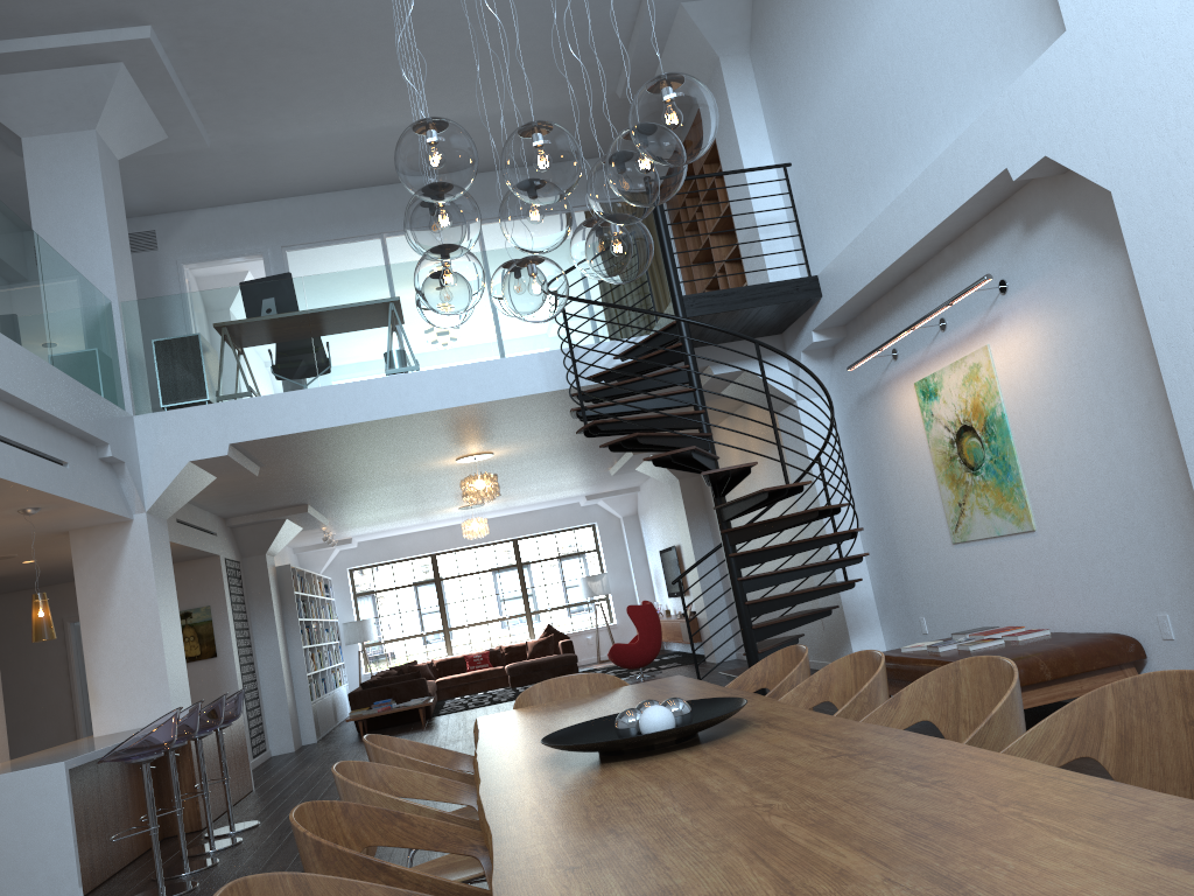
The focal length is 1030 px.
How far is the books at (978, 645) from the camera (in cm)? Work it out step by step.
Endpoints: (957, 648), (1004, 643)
Actual size ≈ 28.5 cm
Size in the image = √((1004 - 957)² + (648 - 643)²) = 47 px
Distance = focal length · actual size / size in the image = 1030 · 28.5 / 47 = 624.6 cm
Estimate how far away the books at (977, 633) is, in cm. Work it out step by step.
Endpoints: (951, 637), (998, 627)
Actual size ≈ 31.7 cm
Size in the image = √((998 - 951)² + (637 - 627)²) = 48 px
Distance = focal length · actual size / size in the image = 1030 · 31.7 / 48 = 680.2 cm
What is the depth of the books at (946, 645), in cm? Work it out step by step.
Endpoints: (927, 650), (965, 641)
Actual size ≈ 24.1 cm
Size in the image = √((965 - 927)² + (650 - 641)²) = 39 px
Distance = focal length · actual size / size in the image = 1030 · 24.1 / 39 = 636.5 cm
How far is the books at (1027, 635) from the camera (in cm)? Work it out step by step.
Endpoints: (1004, 640), (1050, 631)
Actual size ≈ 28.1 cm
Size in the image = √((1050 - 1004)² + (640 - 631)²) = 47 px
Distance = focal length · actual size / size in the image = 1030 · 28.1 / 47 = 615.8 cm
